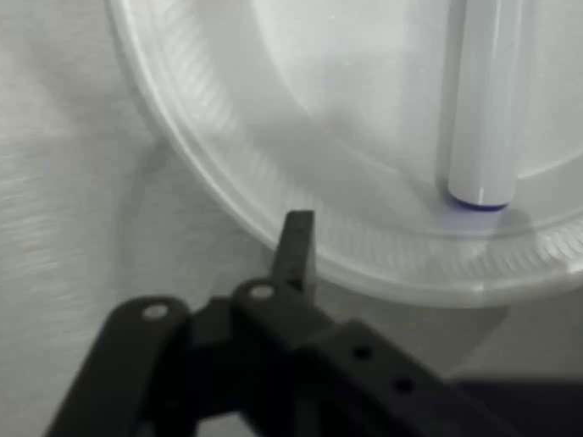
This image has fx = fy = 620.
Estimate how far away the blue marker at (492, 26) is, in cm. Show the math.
Real span ≈ 1.9 cm
Opposite edges: (464, 24), (523, 29)
Apparent span = √((523 - 464)² + (29 - 24)²) = 59 px
Depth = focal length × real span / apparent span = 620 × 1.9 / 59 = 20.0 cm
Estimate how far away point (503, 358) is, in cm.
26.2
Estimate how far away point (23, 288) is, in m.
0.21
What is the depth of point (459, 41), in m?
0.20
